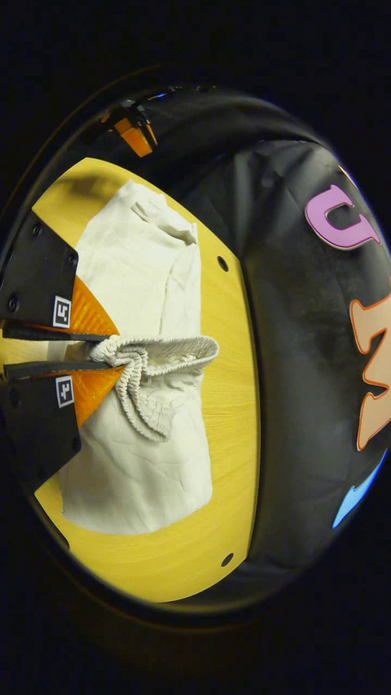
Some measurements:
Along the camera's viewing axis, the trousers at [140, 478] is 0.122 m out.
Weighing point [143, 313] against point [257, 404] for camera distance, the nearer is point [143, 313].
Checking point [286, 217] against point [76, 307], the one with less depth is point [76, 307].
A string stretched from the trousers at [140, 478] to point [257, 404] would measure 0.396 m.
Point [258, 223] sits 0.450 m from the camera.
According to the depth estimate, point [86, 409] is 0.077 m from the camera.
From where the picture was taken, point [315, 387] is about 0.327 m away.
